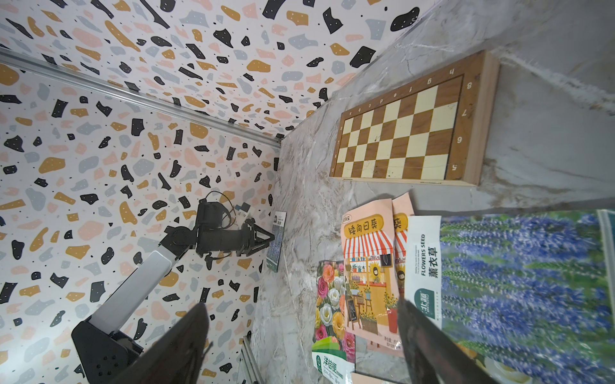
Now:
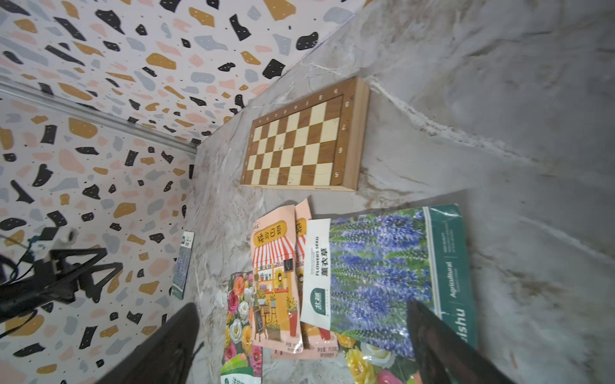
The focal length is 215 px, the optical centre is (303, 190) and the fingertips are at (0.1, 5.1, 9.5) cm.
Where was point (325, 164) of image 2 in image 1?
[437, 156]
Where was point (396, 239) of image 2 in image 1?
[545, 247]
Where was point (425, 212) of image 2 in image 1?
[601, 216]
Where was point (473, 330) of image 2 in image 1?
out of view
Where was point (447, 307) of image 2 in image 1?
out of view
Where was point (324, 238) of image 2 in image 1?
[433, 236]
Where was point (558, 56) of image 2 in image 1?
out of view
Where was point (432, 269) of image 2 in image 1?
[612, 290]
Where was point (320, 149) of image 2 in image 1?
[430, 139]
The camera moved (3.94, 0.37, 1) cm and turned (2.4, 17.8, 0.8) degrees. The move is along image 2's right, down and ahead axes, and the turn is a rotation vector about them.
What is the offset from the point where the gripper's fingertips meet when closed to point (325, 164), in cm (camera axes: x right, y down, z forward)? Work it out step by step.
In image 1: (437, 156)
Lens distortion: small
Corrected for the turn = (437, 156) rotated by (-2.4, -17.8, -0.8) degrees = (356, 168)
Parallax in x = 356 − 325 = 31 px
Pixels from centre = 356 − 303 = 53 px
Depth = (focal length × move right − pixels from centre × move ahead) ÷ parallax = (215 × 3.94 − 53 × 1) ÷ 31 = (847.1 − 53) ÷ 31 = 794.1 ÷ 31 = 25.6 cm
Right of the camera ≈ 2.6 cm
Down from the camera ≈ -2.8 cm
Offset = (right, down, depth) − fingertips = (2.6, -2.8, 25.6) − (0.1, 5.1, 9.5) = (2.5, -7.9, 16.1) cm
Between the fingers? no
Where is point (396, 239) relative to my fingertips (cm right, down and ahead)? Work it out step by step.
In image 1: (545, 247)
Lens distortion: small
Corrected for the turn = (545, 247) rotated by (-2.4, -17.8, -0.8) degrees = (432, 240)
Parallax in x = 432 − 396 = 36 px
Pixels from centre = 432 − 303 = 129 px
Depth = (focal length × move right − pixels from centre × move ahead) ÷ parallax = (215 × 3.94 − 129 × 1) ÷ 36 = (847.1 − 129) ÷ 36 = 718.1 ÷ 36 = 19.9 cm
Right of the camera ≈ 8.6 cm
Down from the camera ≈ 4.2 cm
Offset = (right, down, depth) − fingertips = (8.6, 4.2, 19.9) − (0.1, 5.1, 9.5) = (8.5, -0.9, 10.4) cm
Between the fingers? no
